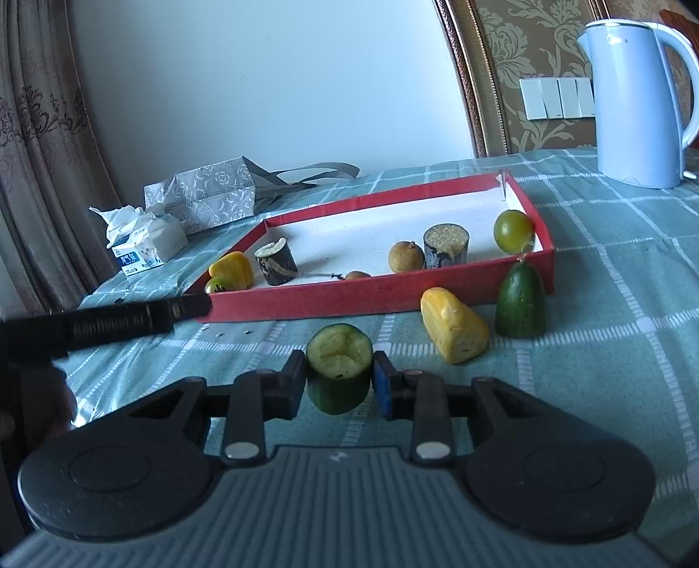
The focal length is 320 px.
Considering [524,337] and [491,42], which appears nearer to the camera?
[524,337]

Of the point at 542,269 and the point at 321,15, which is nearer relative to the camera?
the point at 542,269

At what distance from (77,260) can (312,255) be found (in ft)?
3.256

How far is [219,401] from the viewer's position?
84 millimetres

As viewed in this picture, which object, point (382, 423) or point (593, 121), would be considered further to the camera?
point (593, 121)

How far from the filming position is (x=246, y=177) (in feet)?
1.871

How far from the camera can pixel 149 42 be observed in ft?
2.395

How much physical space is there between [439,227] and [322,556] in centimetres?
24.3

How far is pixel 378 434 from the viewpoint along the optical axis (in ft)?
0.490

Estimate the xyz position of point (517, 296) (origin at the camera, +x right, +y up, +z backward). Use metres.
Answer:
(0.101, -0.010, -0.161)

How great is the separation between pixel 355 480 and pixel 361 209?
0.364 m

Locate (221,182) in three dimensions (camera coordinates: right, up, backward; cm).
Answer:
(-22.3, 18.4, -58.3)

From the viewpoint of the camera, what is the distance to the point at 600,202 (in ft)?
0.898

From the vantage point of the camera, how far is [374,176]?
2.006ft

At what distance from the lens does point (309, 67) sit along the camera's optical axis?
0.684 metres

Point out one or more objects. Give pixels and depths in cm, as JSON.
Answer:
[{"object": "tray", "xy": [371, 297], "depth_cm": 22.3}]

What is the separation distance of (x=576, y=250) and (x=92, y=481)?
315 mm

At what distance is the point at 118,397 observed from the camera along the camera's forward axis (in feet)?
0.749
